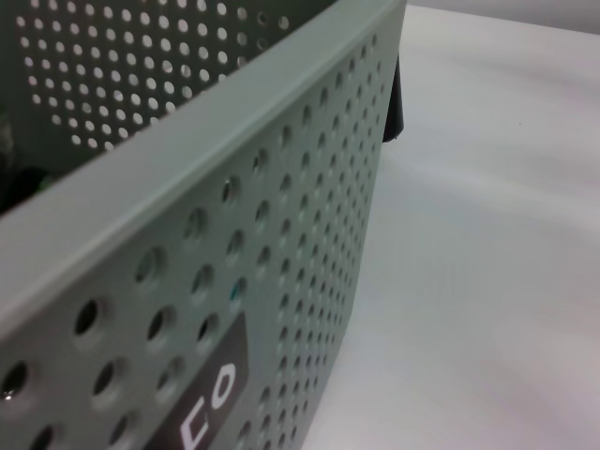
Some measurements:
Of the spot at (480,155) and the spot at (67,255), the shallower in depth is the spot at (67,255).
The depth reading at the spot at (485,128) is 0.434 m.
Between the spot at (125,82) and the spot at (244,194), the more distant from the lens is the spot at (125,82).
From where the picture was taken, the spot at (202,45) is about 0.256 m away.
